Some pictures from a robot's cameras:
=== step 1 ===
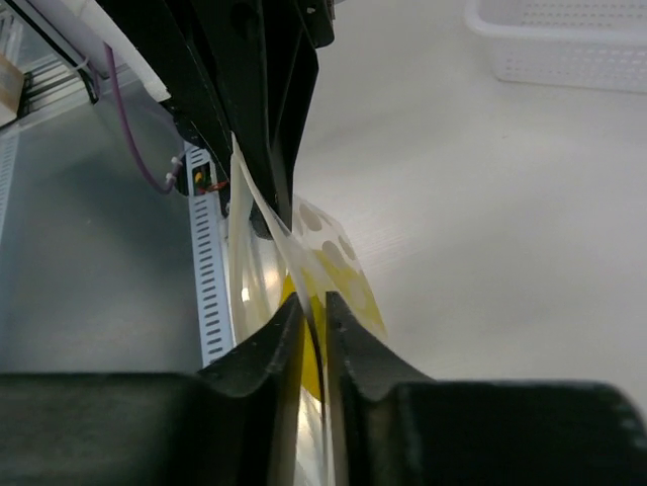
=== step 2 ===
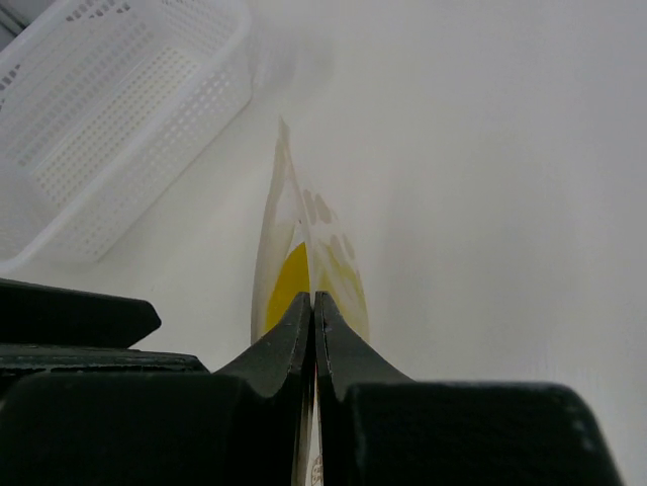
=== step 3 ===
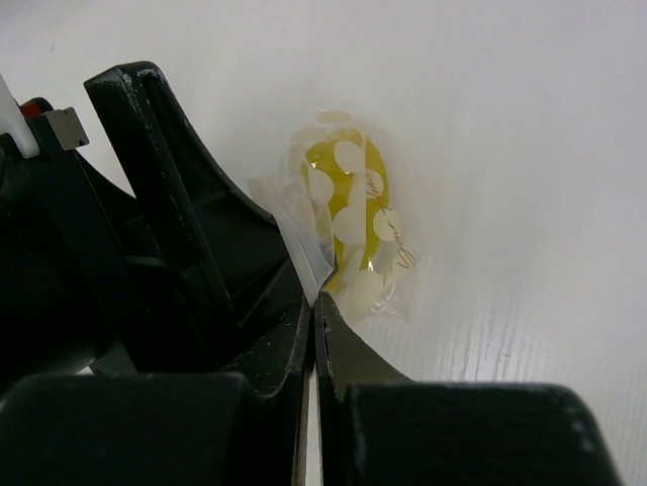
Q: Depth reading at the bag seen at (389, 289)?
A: roughly 9 in
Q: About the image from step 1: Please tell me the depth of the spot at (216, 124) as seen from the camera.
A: roughly 5 in
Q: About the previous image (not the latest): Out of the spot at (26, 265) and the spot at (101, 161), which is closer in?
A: the spot at (26, 265)
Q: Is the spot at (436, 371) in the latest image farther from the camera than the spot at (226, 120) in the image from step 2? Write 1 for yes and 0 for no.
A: 0
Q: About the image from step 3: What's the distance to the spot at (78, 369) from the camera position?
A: roughly 5 in
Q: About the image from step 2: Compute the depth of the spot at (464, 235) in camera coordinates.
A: roughly 14 in
